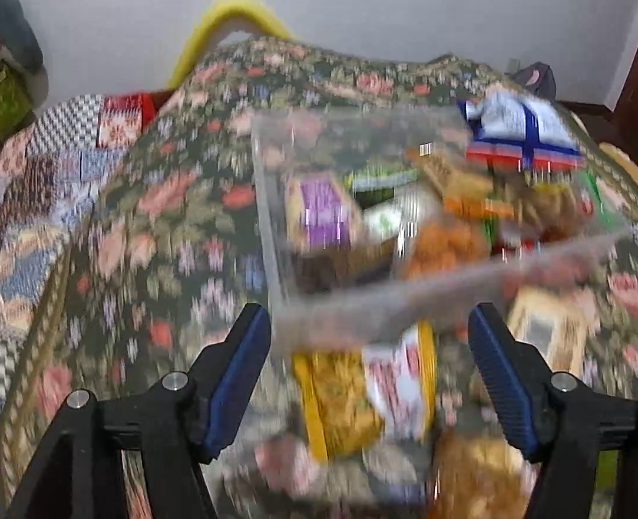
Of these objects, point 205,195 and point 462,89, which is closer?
point 205,195

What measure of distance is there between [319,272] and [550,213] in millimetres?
165

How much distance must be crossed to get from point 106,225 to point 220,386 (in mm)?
317

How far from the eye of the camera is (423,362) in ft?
0.612

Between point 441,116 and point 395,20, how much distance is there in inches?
48.88

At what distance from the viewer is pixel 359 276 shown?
0.213m

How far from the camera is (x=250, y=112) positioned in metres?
0.398

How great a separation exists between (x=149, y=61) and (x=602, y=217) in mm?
1501

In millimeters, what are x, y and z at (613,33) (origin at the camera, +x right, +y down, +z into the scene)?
(1581, -1203, 1190)

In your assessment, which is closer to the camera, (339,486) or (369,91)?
(339,486)

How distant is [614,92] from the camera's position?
148.0 centimetres

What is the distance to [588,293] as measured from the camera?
0.801ft

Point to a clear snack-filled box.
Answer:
(429,212)

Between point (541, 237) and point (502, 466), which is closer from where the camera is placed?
point (502, 466)

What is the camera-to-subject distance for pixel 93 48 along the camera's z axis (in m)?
1.060

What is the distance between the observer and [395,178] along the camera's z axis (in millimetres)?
255

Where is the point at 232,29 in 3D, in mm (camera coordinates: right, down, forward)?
(-353, -838, 1137)

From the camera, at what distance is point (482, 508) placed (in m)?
0.131
